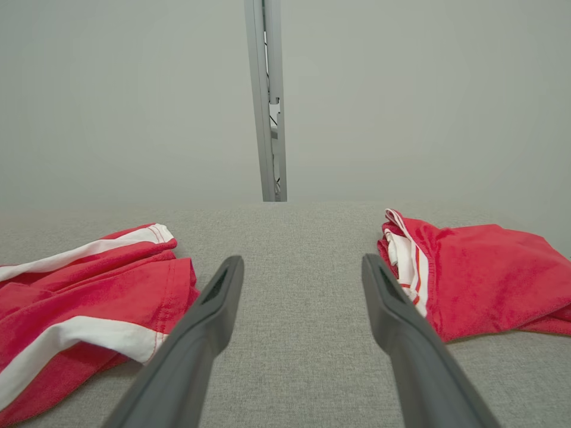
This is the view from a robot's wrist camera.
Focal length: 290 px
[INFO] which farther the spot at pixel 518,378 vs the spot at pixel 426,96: The spot at pixel 426,96
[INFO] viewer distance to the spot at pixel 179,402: 5.6cm
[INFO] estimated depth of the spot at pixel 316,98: 72.1cm
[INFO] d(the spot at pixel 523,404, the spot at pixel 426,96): 68.0cm
